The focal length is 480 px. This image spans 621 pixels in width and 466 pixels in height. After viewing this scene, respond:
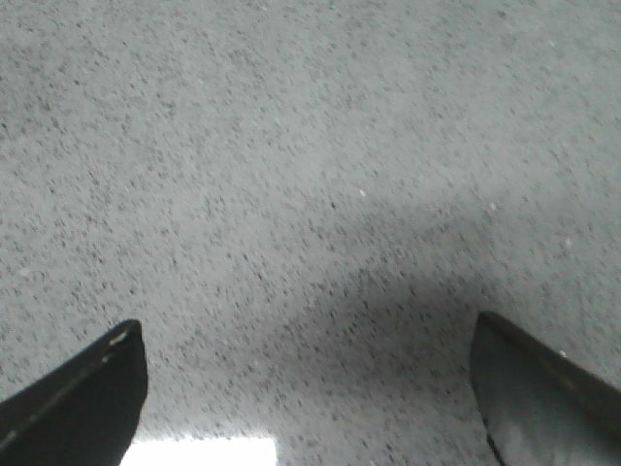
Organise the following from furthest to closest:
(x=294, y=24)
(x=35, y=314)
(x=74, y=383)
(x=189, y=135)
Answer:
1. (x=294, y=24)
2. (x=189, y=135)
3. (x=35, y=314)
4. (x=74, y=383)

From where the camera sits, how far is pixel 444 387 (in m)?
0.255

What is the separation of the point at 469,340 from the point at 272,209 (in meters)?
0.132

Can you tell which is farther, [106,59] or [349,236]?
[106,59]

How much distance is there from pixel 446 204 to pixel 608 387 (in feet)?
0.683

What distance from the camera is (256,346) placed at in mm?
259

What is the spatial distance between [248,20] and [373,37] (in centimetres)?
8.3

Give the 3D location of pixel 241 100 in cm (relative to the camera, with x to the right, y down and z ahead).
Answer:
(-4.2, -7.6, 30.0)

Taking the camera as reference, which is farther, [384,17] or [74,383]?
[384,17]

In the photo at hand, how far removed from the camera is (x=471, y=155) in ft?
0.962

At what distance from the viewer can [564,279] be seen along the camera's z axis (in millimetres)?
273

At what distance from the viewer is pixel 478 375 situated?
11.3cm

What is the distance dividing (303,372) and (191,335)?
2.50 inches

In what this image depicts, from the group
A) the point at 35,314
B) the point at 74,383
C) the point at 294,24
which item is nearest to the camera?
the point at 74,383

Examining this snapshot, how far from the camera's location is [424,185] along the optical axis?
0.942ft

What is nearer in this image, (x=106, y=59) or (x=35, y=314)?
(x=35, y=314)

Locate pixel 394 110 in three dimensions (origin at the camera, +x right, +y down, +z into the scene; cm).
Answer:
(5.5, -7.0, 30.1)

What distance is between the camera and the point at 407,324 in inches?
10.39

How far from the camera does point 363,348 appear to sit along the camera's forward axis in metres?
0.260

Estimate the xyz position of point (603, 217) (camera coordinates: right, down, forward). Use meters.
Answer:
(0.174, -0.002, 0.284)

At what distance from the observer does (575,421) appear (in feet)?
0.251

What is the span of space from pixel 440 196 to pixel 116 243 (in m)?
0.190

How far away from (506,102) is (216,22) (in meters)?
0.193
